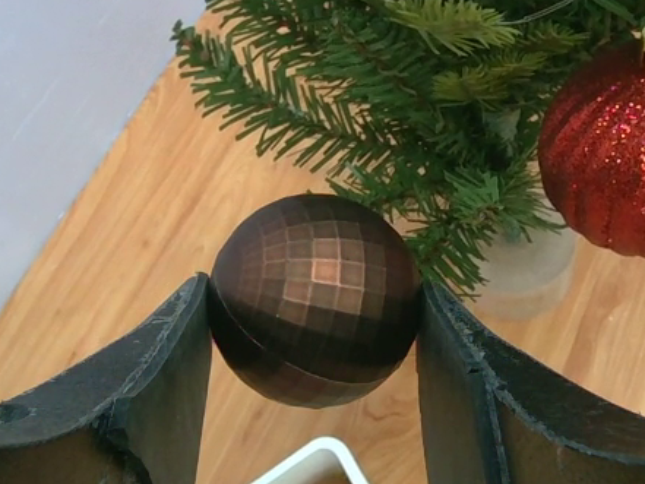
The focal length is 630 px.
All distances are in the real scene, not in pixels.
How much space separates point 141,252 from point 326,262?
42.4cm

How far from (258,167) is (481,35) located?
1.316 feet

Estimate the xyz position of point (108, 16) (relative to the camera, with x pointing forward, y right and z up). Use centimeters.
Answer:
(54.0, -18.6, 19.6)

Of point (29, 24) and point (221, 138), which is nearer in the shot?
point (29, 24)

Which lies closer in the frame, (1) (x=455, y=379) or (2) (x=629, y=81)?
(1) (x=455, y=379)

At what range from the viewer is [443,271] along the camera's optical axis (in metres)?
0.21

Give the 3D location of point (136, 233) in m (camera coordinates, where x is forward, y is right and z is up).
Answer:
(0.533, -0.157, 0.008)

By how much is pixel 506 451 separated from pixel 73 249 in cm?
52.6

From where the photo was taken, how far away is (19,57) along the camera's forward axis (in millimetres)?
485

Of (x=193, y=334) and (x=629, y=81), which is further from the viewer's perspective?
(x=629, y=81)

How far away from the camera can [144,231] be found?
0.53 meters

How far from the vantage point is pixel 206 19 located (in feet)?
2.06

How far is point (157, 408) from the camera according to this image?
87mm

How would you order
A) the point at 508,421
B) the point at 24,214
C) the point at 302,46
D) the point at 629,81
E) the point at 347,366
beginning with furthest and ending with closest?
the point at 24,214
the point at 302,46
the point at 629,81
the point at 347,366
the point at 508,421

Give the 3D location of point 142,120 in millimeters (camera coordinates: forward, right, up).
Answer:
(591, -170, 114)

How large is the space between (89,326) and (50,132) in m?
0.17

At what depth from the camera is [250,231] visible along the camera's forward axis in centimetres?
13.5

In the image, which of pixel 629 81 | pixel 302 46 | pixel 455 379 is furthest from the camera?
pixel 302 46

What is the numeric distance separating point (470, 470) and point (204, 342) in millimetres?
55

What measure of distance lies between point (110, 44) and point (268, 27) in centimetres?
35.1

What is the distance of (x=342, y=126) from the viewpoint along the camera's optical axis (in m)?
0.28

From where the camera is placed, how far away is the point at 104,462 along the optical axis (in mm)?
66

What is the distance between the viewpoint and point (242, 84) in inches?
9.98
